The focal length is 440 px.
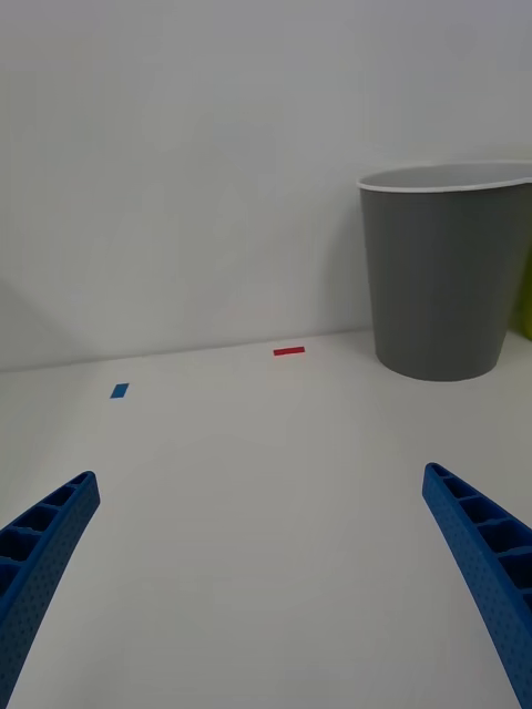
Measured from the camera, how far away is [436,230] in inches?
17.20

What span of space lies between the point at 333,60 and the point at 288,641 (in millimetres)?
590

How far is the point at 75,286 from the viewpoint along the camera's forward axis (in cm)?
63.7

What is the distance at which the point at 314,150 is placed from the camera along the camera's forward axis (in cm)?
56.0

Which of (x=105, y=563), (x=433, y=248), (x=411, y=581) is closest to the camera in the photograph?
(x=411, y=581)

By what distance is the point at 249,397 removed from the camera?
21.86 inches

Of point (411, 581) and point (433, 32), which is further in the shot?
point (433, 32)

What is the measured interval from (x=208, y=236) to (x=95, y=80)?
22.3 centimetres

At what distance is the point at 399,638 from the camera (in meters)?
0.278

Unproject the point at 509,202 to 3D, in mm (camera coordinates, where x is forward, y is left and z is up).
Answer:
(412, -233, 147)

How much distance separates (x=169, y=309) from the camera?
66.0 cm

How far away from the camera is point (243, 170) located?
568 millimetres

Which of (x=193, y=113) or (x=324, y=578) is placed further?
(x=193, y=113)

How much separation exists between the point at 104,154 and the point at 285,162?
9.10 inches

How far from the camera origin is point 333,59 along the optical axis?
0.512 meters

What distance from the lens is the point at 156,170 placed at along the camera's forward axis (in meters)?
0.563

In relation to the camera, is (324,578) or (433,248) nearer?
(324,578)

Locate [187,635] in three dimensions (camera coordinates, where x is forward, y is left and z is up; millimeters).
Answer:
(296, 53, -191)

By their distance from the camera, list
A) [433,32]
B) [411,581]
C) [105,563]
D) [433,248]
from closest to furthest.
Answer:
[411,581]
[105,563]
[433,248]
[433,32]

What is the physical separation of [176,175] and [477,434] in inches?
18.69

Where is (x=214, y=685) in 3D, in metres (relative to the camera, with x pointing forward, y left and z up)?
(0.268, 0.031, -0.204)

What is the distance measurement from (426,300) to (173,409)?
329mm

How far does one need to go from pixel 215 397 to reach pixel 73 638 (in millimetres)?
308
